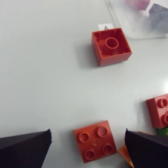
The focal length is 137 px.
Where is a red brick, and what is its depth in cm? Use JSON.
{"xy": [94, 141], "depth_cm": 11.2}
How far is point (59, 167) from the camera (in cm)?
12.6
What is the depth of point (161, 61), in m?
0.145
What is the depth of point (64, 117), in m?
0.134
